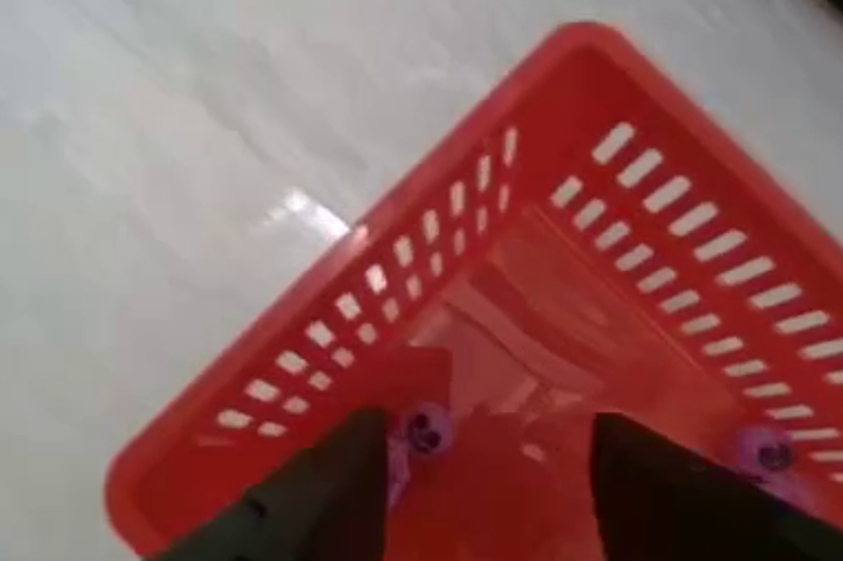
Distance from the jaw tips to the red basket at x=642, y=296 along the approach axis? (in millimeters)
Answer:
61 mm.
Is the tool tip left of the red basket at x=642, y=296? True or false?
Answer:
True.
